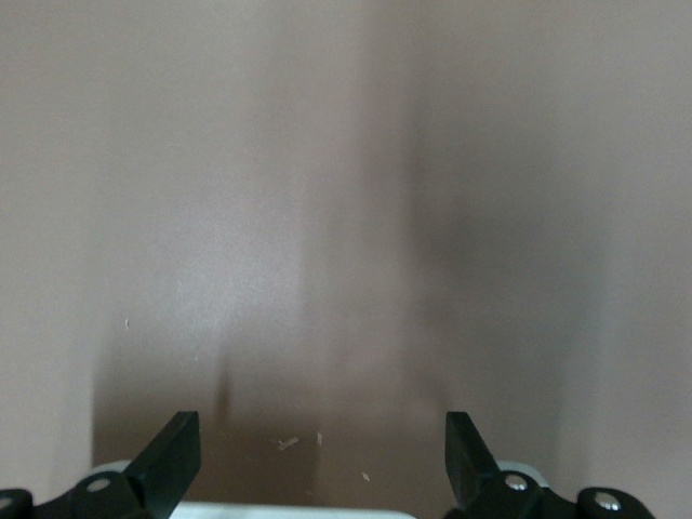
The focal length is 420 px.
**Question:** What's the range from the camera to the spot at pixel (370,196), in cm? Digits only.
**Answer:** 30.9

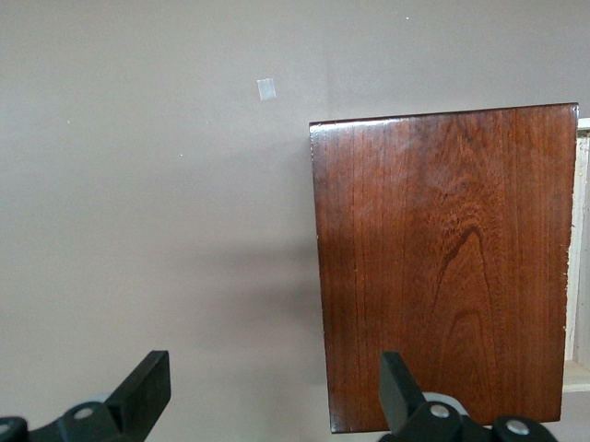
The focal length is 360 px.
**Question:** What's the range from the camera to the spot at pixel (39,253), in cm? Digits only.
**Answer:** 58.7

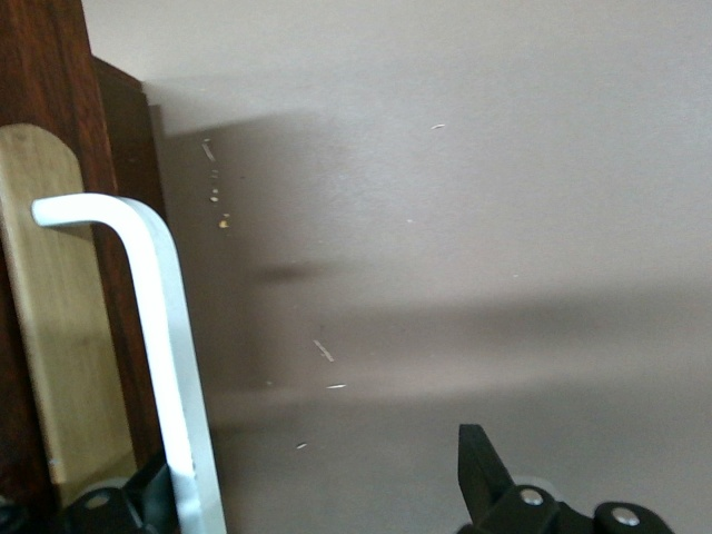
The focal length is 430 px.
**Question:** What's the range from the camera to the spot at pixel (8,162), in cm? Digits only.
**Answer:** 12.2

